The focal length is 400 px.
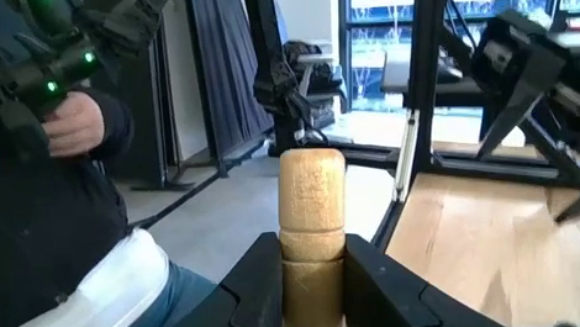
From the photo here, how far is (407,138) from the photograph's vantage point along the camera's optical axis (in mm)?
640

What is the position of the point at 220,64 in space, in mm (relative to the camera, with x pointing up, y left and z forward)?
(710, 504, 2898)

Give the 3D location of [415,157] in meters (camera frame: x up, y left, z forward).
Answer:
(0.010, -0.208, 0.670)

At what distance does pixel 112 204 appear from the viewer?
0.611m

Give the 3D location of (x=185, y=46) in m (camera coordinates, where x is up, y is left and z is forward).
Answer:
(0.817, 0.729, 2.798)

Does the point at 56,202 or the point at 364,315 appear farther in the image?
the point at 56,202

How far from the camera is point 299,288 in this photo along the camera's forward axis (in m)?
0.091

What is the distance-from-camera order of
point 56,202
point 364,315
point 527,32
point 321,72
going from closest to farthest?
point 364,315
point 527,32
point 56,202
point 321,72

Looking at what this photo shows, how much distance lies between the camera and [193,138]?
10.150 feet

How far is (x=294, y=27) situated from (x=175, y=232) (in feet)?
6.987

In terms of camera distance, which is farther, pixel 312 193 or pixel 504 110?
pixel 504 110

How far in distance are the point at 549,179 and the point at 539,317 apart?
308mm

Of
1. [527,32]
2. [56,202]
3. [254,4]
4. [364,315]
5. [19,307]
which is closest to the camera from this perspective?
[364,315]

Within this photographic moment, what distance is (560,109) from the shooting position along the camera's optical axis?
274 mm

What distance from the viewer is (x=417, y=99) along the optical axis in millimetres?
639

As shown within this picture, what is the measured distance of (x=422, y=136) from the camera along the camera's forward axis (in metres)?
0.660

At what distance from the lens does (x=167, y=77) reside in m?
2.727

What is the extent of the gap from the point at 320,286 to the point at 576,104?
25.9 cm

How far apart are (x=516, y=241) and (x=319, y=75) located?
7.582 ft

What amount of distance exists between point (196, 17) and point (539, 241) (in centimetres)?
256.3

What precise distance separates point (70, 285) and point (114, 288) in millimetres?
54

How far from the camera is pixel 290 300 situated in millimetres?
92

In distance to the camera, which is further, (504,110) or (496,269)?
(496,269)
